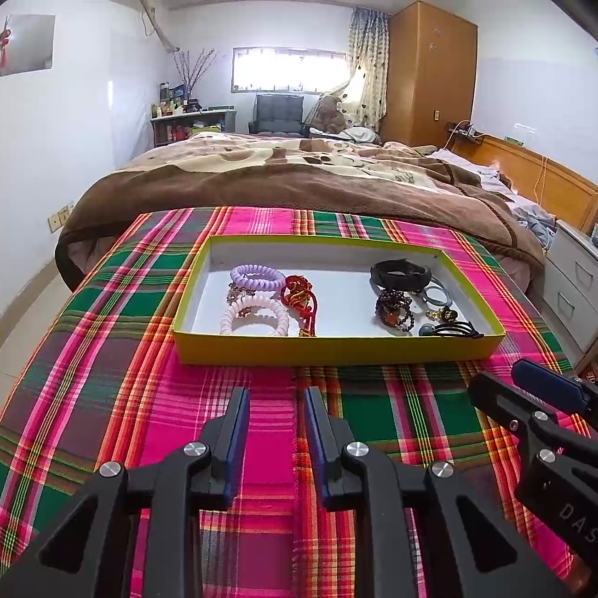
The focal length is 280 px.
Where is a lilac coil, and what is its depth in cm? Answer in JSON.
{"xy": [260, 283], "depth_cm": 24.8}
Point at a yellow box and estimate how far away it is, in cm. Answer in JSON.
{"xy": [347, 256], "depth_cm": 30.5}
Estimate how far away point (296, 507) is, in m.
0.13
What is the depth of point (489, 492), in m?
0.13
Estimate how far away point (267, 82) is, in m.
2.10
